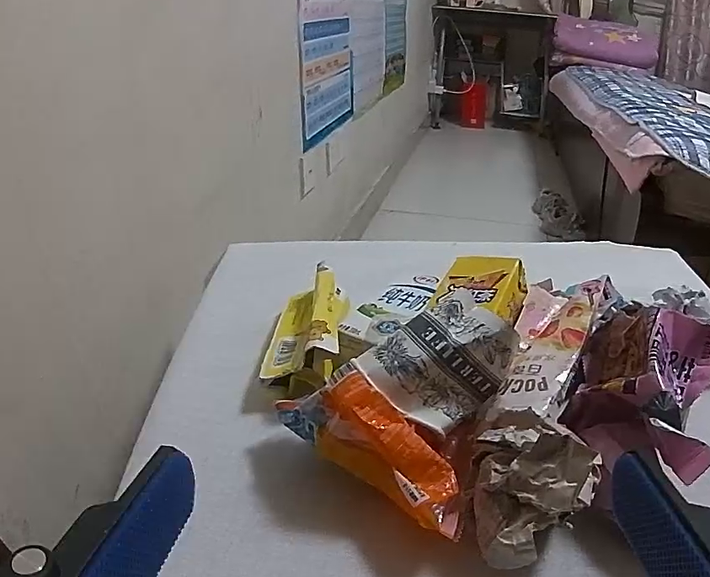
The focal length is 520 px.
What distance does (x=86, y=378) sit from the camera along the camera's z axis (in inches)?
20.93

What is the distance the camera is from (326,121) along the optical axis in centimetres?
122.6

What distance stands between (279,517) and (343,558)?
0.156 ft

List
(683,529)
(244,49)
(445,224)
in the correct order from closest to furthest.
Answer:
(683,529) → (244,49) → (445,224)

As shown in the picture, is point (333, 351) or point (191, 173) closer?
point (333, 351)

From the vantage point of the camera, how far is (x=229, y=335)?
444 millimetres

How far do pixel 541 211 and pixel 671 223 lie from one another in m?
0.797

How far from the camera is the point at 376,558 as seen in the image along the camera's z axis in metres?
0.259

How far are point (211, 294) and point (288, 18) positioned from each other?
26.96 inches

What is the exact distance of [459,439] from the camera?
11.75 inches

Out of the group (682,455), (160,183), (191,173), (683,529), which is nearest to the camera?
(683,529)

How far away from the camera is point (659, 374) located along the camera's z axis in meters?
0.251

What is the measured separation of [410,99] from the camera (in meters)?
2.278

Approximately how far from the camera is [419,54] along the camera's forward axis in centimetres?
234.4

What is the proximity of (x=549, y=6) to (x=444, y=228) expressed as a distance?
196.5 centimetres

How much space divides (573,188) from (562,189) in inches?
5.94

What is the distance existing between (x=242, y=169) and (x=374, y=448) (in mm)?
691

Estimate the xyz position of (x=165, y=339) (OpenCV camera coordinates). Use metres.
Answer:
(-0.266, 0.068, 0.691)

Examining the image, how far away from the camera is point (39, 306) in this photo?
18.04 inches

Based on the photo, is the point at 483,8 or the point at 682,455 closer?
the point at 682,455

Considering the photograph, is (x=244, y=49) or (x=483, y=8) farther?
(x=483, y=8)

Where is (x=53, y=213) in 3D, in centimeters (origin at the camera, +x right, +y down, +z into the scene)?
(-31.2, -7.9, 46.7)

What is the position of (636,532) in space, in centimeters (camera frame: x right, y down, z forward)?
(5.6, 4.9, 8.5)
